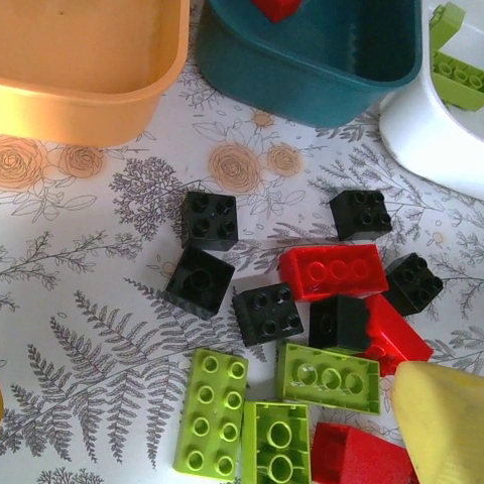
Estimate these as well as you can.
> In the picture, do the jaws of the gripper sit to the left or to the right of the lime-green lego at (212, 417)?
left
> Which way, left or right, should the green lego at (275, 453) be dragged across the image to reach the orange tub at (62, 71)?
left
> Which sideways move, left or right, lines the gripper up with the teal tub at (316, 68)?
right
> If the robot picked up the green lego at (275, 453), which way would it have to carry it in the image to reach the orange tub at (62, 71), down or up?
up
> The lime-green lego at (212, 417) stays where it is. Does the teal tub at (316, 68) need to move up or down in the image to get there?
down
